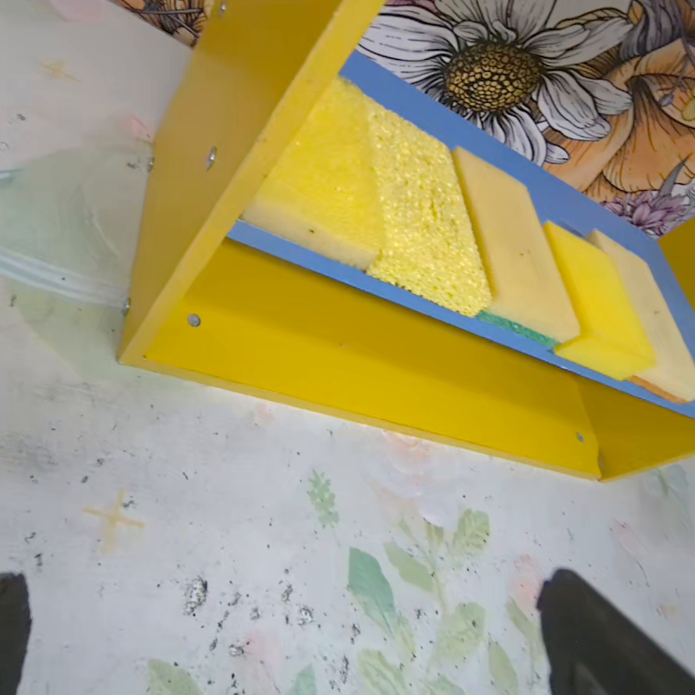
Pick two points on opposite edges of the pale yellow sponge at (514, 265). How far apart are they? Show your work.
Physical size ~ 12.1 cm
Edges: (475, 155), (538, 332)
Apparent size = sqrt((538 - 475)**2 + (332 - 155)**2) = 188 px
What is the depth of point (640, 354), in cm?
33.4
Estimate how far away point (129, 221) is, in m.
0.38
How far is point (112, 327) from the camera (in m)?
0.34
